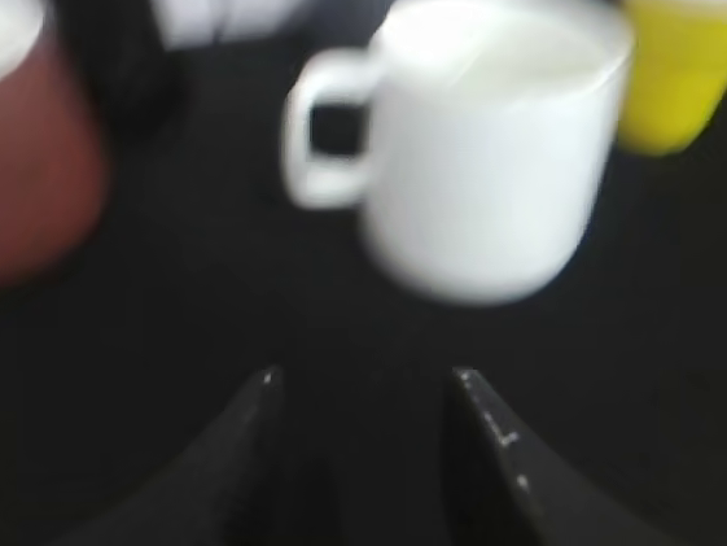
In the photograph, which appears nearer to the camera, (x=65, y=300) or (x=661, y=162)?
(x=65, y=300)

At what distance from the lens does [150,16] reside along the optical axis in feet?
0.929

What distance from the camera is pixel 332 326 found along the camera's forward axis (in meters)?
0.223

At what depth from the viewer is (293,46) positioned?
0.365 meters

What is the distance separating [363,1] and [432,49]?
0.139m

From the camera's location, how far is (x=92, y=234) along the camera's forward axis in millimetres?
253

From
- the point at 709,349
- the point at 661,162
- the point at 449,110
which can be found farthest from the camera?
the point at 661,162

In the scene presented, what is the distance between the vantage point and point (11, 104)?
20.1 centimetres

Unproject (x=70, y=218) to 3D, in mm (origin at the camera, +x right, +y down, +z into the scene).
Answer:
(-110, -20, 237)

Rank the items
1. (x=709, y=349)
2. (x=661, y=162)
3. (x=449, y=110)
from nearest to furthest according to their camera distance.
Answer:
(x=449, y=110), (x=709, y=349), (x=661, y=162)

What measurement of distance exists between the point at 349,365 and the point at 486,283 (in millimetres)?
54

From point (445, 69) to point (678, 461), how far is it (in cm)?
14.1

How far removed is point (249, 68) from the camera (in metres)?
0.348

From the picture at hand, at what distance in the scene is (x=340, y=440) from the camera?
0.636 feet

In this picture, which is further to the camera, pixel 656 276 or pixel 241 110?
pixel 241 110

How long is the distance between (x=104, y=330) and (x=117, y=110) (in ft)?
0.411

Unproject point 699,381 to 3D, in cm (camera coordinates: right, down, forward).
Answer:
(10.6, 3.4, 20.8)

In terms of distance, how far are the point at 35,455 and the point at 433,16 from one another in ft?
0.607

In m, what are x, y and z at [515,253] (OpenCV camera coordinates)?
(0.049, -0.006, 0.209)

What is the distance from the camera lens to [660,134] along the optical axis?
0.304 m

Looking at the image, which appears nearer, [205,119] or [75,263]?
[75,263]

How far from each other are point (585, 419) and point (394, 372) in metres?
0.059

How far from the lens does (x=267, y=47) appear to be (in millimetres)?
364
